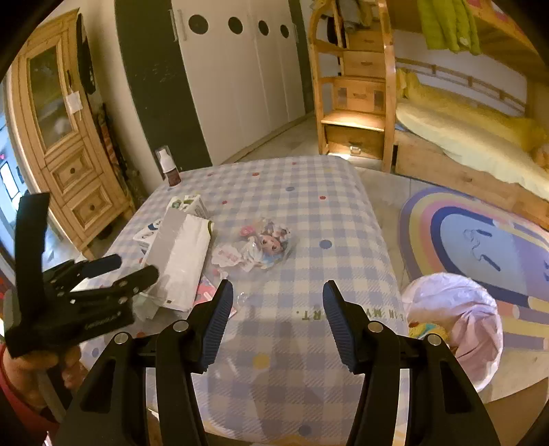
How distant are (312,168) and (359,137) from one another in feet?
3.578

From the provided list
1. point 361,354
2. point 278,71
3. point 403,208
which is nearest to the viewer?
point 361,354

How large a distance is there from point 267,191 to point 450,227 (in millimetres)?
911

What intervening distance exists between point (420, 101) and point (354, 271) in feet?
6.448

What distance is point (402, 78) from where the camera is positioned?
118.4 centimetres

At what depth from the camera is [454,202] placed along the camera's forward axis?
2.799ft

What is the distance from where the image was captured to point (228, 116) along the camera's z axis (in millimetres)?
1302

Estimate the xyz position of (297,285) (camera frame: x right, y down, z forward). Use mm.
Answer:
(20, 52, 207)

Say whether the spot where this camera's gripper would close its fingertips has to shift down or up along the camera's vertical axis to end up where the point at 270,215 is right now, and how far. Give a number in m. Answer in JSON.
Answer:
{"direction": "up", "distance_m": 0.061}

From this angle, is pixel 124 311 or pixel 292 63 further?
pixel 292 63

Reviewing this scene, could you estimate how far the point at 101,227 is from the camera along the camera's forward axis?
89.9 centimetres

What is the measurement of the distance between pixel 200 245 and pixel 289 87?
218.1 centimetres

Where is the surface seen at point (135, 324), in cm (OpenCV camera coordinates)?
(-16.5, 10.6, 18.8)

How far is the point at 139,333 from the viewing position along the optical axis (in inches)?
7.04

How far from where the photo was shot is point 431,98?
1.244 meters

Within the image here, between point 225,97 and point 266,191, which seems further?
point 225,97

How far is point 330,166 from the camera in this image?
38.8cm

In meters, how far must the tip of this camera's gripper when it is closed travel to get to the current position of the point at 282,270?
0.094

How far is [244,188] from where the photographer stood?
1.196 feet

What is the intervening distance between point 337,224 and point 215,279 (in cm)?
16.3

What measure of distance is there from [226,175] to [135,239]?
23.5 centimetres

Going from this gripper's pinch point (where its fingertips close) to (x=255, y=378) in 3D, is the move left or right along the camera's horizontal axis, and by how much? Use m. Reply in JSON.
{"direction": "left", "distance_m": 0.019}

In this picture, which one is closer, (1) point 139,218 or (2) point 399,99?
(1) point 139,218

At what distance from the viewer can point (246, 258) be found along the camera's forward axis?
241mm

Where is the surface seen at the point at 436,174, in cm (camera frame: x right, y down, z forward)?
(92.6, -34.1, 94.1)

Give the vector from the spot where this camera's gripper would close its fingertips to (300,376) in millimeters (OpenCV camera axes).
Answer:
(17, 77, 11)

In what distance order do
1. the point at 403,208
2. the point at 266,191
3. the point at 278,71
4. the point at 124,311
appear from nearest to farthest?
the point at 124,311
the point at 266,191
the point at 403,208
the point at 278,71
